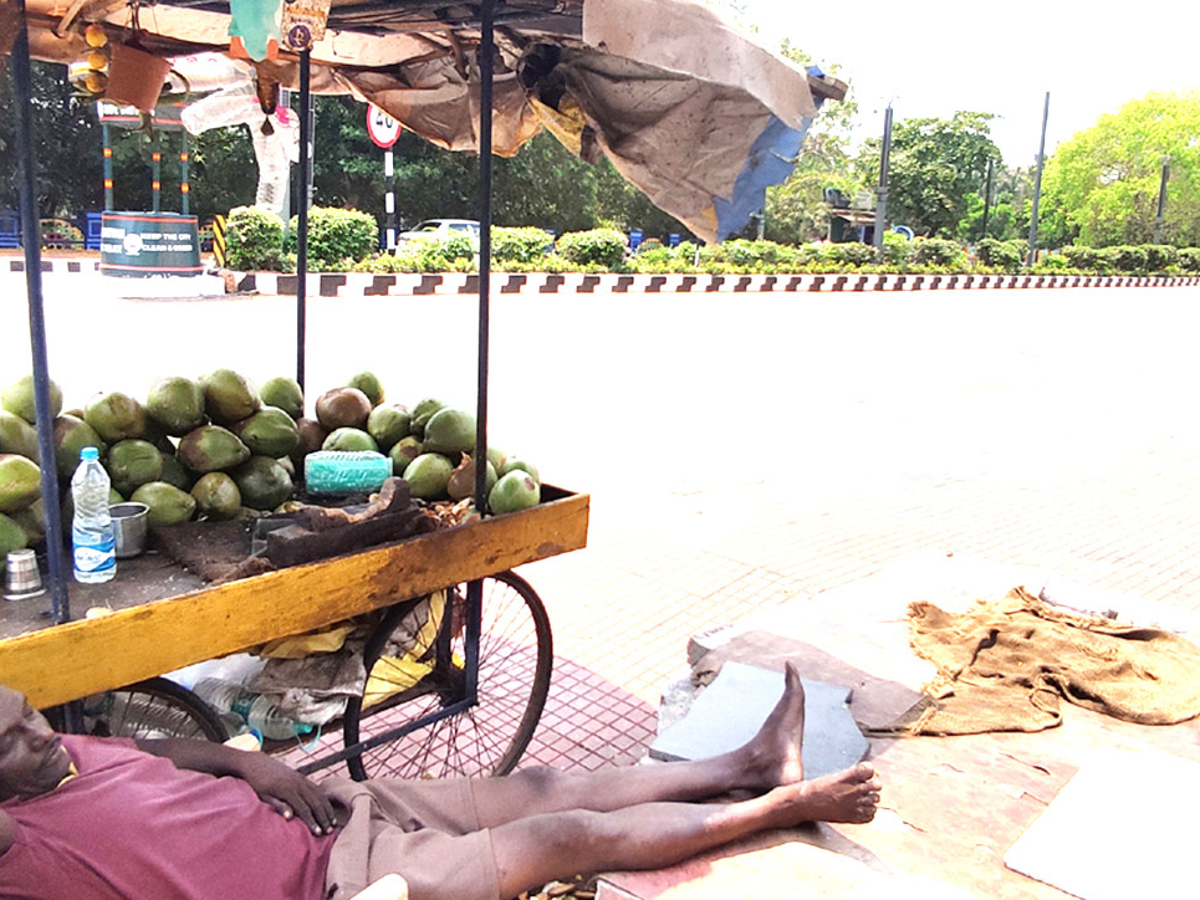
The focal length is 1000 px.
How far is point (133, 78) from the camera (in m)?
3.69
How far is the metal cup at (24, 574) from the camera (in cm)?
246.7
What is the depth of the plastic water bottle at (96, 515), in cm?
252.5
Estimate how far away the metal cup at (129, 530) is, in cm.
272.9
